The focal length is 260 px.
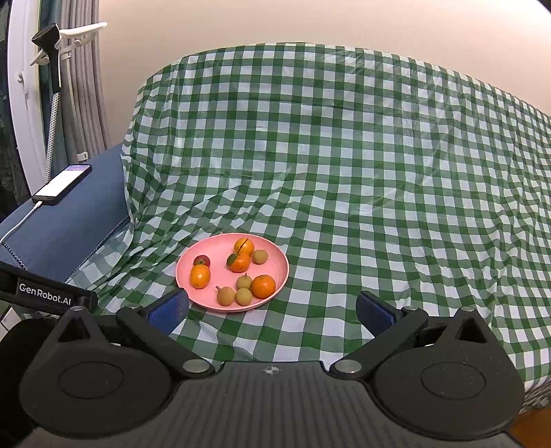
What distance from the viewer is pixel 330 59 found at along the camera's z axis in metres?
0.622

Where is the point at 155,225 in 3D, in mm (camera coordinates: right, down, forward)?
(-275, -11, 557)

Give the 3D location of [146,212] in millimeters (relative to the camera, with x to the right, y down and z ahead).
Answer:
(-318, -45, 593)

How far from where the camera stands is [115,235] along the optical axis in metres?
0.491

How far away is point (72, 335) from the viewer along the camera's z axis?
0.063 meters

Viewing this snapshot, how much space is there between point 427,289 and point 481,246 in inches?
9.53

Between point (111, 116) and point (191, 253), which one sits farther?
point (111, 116)

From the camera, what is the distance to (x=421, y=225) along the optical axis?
559mm

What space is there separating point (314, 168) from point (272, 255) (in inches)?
12.76

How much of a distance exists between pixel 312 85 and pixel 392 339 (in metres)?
0.744

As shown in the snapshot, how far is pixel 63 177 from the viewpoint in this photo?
0.409 m

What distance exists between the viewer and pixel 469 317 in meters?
0.068

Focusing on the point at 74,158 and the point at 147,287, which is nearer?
the point at 147,287

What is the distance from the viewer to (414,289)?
0.406m

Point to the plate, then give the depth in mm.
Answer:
[276,257], 480 mm

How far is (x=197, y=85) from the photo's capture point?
67.3 centimetres

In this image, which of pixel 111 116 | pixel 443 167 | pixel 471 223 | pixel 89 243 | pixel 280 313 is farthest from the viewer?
pixel 111 116

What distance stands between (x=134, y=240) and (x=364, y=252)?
0.487 m
